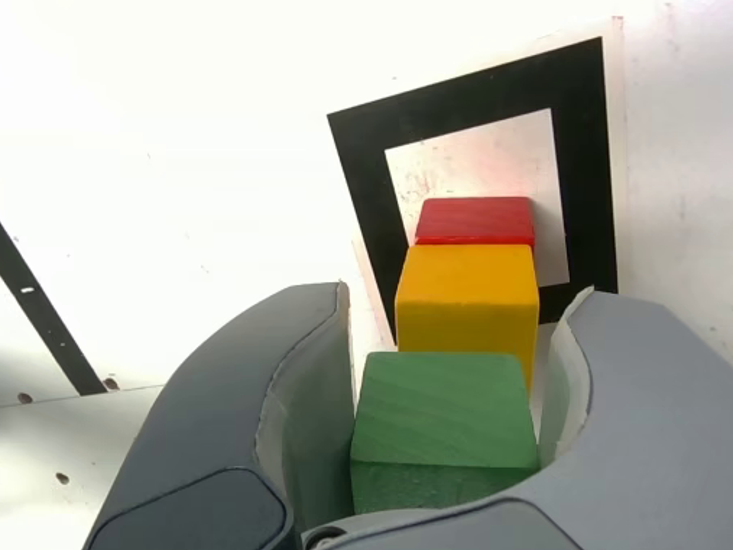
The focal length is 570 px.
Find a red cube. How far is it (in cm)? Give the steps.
Location: (448, 220)
Edge pixels: (420, 219), (533, 222)
Size in pixels = sqrt((533 - 420)^2 + (222 - 219)^2) = 113 px
Actual size: about 3.9 cm
Depth = focal length * actual size / size in pixels = 570 * 3.9 / 113 = 19.7 cm
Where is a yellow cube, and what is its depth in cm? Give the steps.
Location: (464, 295)
Edge pixels: (397, 308), (537, 318)
Size in pixels = sqrt((537 - 397)^2 + (318 - 308)^2) = 140 px
Actual size: about 3.9 cm
Depth = focal length * actual size / size in pixels = 570 * 3.9 / 140 = 15.9 cm
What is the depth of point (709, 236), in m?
0.213
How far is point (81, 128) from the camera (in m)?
0.236
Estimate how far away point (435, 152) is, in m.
0.215
